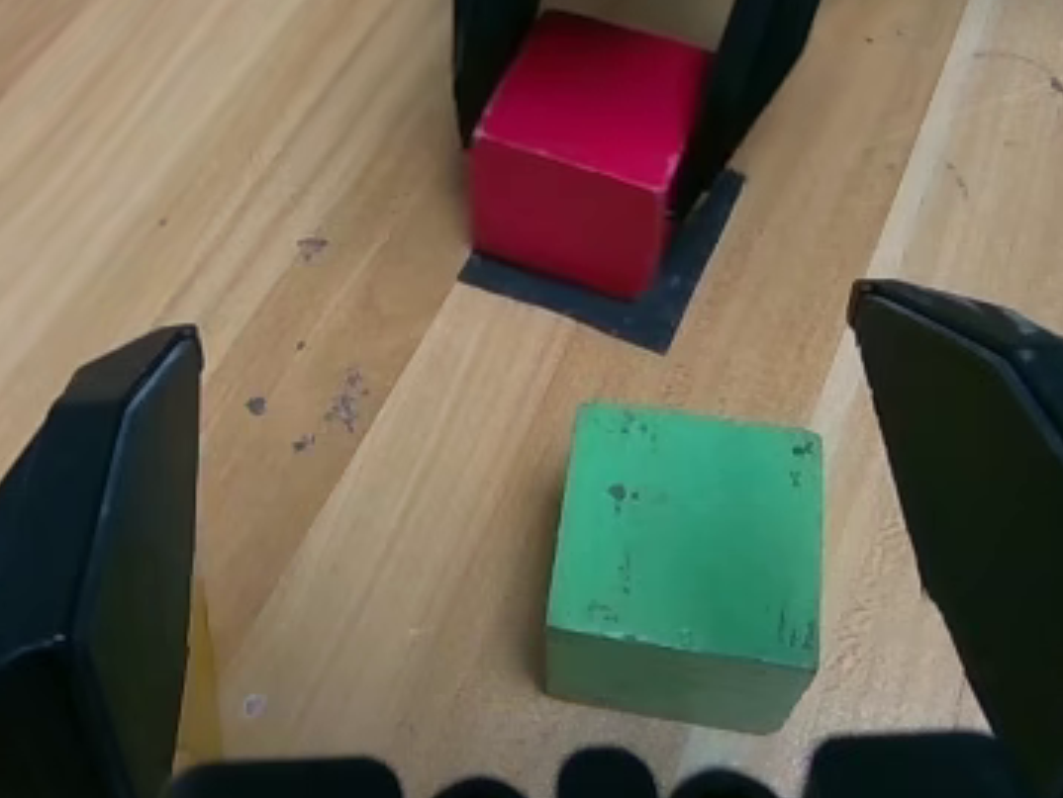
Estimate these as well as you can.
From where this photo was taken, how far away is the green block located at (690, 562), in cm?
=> 18.3 centimeters
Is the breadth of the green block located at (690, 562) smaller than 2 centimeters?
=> nope
